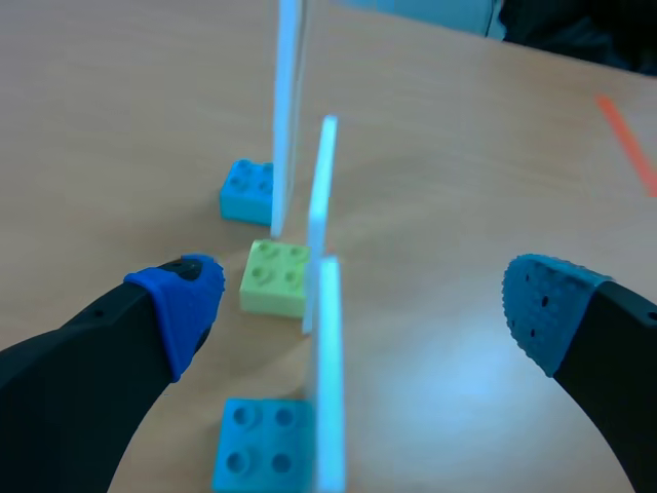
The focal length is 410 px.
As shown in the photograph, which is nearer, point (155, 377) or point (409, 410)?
point (155, 377)

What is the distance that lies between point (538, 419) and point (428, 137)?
219mm

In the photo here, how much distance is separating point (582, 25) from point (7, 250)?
2.718ft

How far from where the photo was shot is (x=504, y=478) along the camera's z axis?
17.3cm

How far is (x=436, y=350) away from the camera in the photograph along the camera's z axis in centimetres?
20.6

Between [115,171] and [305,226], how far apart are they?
124 mm

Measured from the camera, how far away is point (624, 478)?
0.181 m

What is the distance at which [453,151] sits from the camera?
31.7cm

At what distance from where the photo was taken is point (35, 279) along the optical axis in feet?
0.647

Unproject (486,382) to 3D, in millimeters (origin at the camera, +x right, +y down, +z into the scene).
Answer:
(77, 64, 200)

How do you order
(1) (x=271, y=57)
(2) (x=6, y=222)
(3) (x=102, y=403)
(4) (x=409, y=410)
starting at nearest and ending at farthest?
(3) (x=102, y=403)
(4) (x=409, y=410)
(2) (x=6, y=222)
(1) (x=271, y=57)

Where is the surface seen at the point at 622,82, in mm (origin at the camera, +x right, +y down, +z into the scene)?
(327, -193, 449)

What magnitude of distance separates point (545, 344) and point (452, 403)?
0.336 ft

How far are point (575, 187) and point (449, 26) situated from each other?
740 millimetres

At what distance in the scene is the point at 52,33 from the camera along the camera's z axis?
338 millimetres

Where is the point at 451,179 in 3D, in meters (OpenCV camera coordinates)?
(0.087, -0.055, 0.295)

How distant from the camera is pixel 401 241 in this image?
9.80 inches

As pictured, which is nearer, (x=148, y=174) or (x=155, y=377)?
(x=155, y=377)

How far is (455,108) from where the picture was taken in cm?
35.8

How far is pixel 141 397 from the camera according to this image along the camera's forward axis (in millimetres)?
90

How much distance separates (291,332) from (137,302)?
121 mm

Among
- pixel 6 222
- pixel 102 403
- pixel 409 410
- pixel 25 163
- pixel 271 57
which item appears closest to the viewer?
pixel 102 403

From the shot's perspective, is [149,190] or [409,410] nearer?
[409,410]
